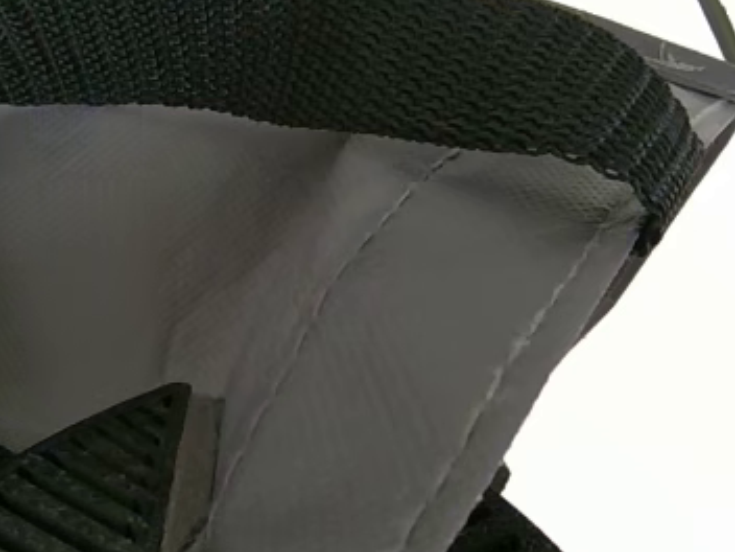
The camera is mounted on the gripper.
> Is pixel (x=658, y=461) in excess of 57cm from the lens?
No
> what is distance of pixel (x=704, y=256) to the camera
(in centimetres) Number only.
46.7
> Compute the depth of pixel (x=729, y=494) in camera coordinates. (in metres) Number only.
0.429
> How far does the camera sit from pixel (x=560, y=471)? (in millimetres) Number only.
394
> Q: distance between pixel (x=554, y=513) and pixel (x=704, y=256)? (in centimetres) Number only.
17.6
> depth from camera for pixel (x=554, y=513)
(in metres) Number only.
0.387
